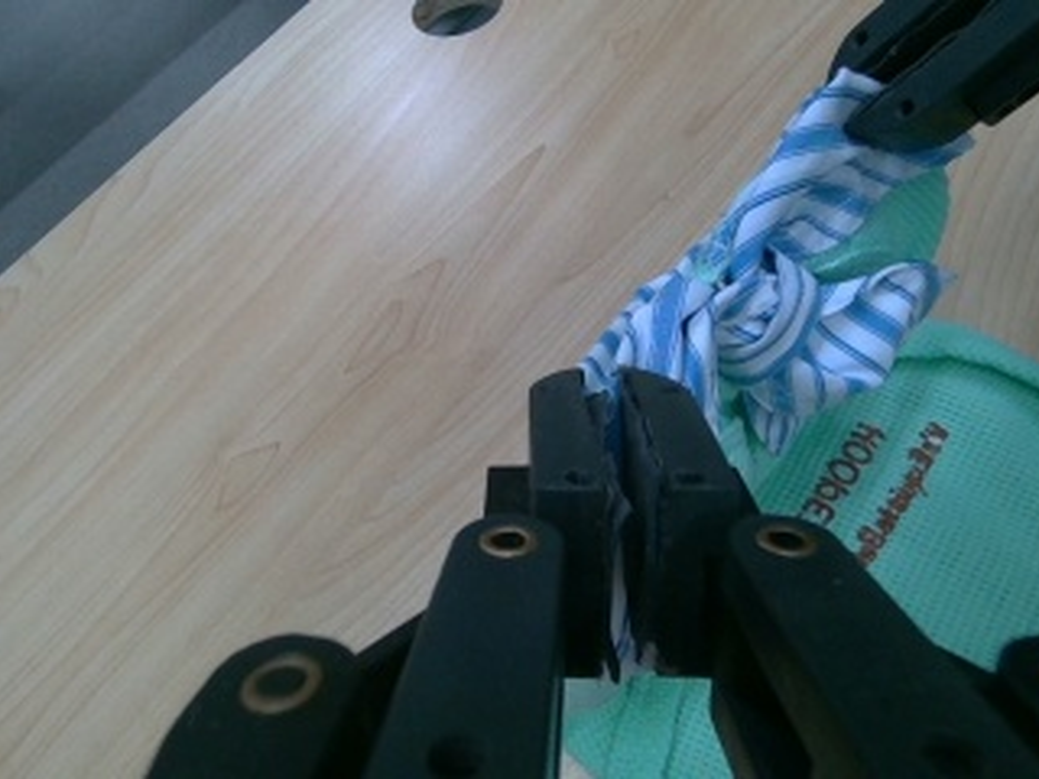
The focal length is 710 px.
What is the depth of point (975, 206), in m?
0.264
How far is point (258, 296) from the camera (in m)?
0.301
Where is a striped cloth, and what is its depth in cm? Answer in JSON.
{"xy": [774, 342], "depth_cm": 13.6}
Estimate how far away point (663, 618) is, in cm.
7.9
